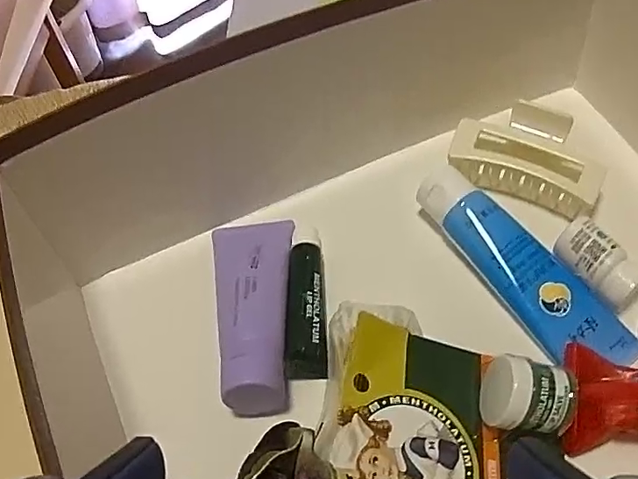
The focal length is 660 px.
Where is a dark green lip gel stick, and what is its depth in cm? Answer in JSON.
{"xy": [308, 314], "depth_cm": 31.4}
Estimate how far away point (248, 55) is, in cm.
27.7
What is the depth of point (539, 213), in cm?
35.2
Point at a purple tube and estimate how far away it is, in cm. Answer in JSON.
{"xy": [251, 314], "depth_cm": 30.5}
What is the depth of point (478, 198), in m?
0.326
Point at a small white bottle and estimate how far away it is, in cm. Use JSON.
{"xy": [599, 257], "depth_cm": 30.5}
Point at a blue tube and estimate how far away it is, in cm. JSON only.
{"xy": [525, 279], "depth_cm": 31.1}
